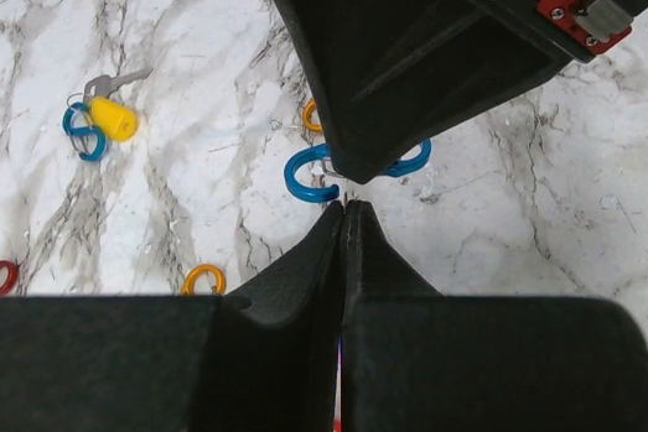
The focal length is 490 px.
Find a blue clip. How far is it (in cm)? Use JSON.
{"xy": [87, 130], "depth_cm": 32.1}
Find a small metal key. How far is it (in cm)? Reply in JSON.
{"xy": [103, 84], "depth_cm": 34.5}
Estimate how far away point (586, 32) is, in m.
0.088
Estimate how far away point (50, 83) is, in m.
0.362
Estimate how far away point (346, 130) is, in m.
0.138
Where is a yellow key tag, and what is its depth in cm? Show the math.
Location: (117, 121)
Endpoints: (104, 132), (118, 105)
Size in the image = √((118 - 104)² + (132 - 105)²) = 30 px
Real size ≈ 2.0 cm
Depth = focal length · real size / size in the image = 490 · 2.0 / 30 = 32.7 cm
